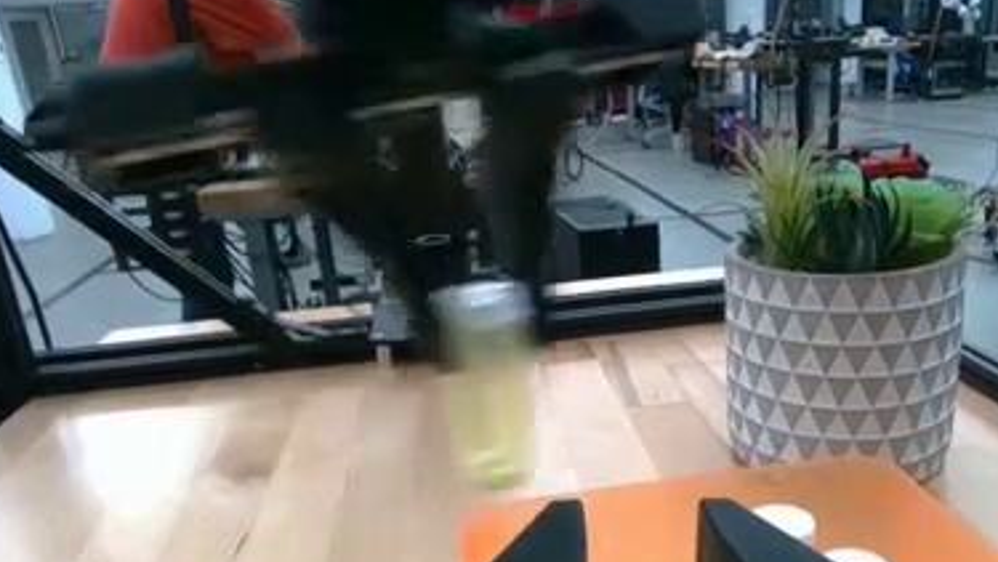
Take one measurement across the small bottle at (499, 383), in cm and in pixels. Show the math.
Actual size: about 2.6 cm
Edges: (448, 390), (530, 380)
Apparent size = sqrt((530 - 448)^2 + (390 - 380)^2) = 83 px
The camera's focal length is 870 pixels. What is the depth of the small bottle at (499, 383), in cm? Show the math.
Depth = focal length * actual size / apparent size = 870 * 2.6 / 83 = 27.3 cm
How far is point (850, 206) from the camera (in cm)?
44.8
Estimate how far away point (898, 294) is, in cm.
43.5
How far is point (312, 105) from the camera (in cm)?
22.8
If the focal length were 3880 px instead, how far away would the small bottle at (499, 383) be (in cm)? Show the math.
Depth = focal length * actual size / apparent size = 3880 * 2.6 / 83 = 121.5 cm
